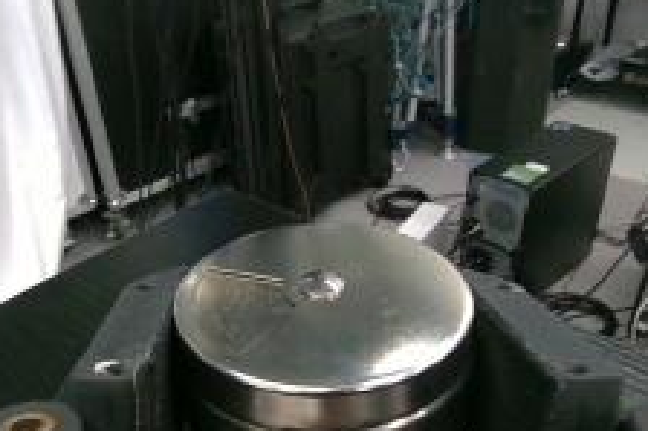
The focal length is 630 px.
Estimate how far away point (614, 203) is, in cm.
196.8
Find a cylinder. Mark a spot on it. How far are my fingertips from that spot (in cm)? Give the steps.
Where the fingertips would meet: pixel (309, 318), depth ≈ 11.2 cm
Cylinder: pixel (325, 305), depth ≈ 8.2 cm
Forward = object depth - fingertip depth = 8.2 - 11.2 = -3.0 cm
Right of the fingertips ≈ 0.0 cm
Down from the fingertips ≈ -0.3 cm
Distance = sqrt(forward^2 + right^2 + down^2) = sqrt((-3.0)^2 + 0.0^2 + (-0.3)^2) = 3.0 cm
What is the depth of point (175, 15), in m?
1.841
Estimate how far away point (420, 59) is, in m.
2.079
